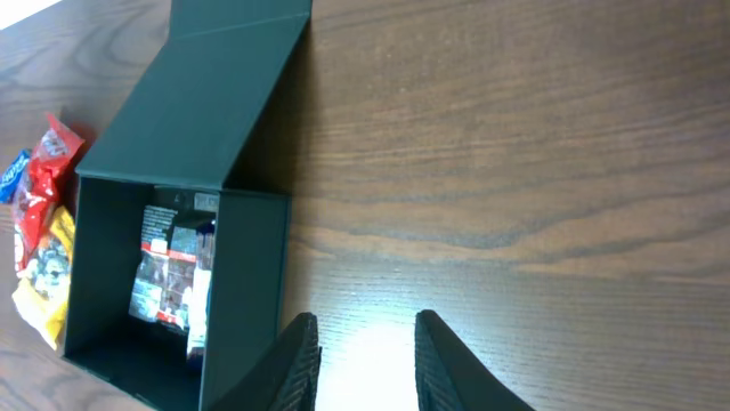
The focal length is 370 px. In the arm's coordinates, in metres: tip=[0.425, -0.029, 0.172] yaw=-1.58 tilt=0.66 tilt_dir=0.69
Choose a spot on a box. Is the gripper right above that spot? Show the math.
Box: at (171, 144)
Going straight down, the gripper lands at: (480, 270)
Offset right in the image ≈ -0.240 m
Offset up in the image ≈ 0.098 m
Image right, in the arm's axes = (cos(yaw), sin(yaw)) = (cos(-1.58), sin(-1.58)) = (-0.009, -1.000)
Image up, in the arm's axes = (-sin(yaw), cos(yaw)) = (1.000, -0.009)
Move = offset right · image right + offset up · image up = -0.240 · (-0.009, -1.000) + 0.098 · (1.000, -0.009) = (0.100, 0.239) m
New position = tip + move = (0.425, -0.029) + (0.100, 0.239) = (0.525, 0.210) m
Distance to move = √(0.100² + 0.239²) = 0.259 m
Lined up (within 0.02 m)? 0.259 ≥ 0.02, so no
